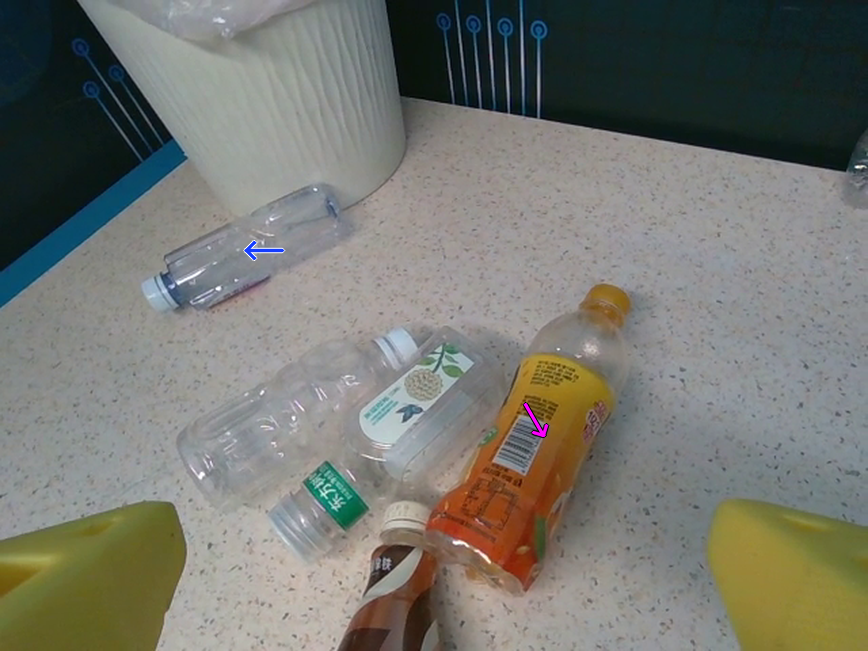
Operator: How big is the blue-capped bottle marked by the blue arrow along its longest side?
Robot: Roughly 183 millimetres
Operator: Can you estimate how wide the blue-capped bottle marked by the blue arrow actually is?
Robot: Roughly 57 millimetres
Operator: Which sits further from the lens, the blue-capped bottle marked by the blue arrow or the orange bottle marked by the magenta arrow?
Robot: The blue-capped bottle
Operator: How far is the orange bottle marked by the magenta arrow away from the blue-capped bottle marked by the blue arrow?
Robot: Roughly 309 millimetres
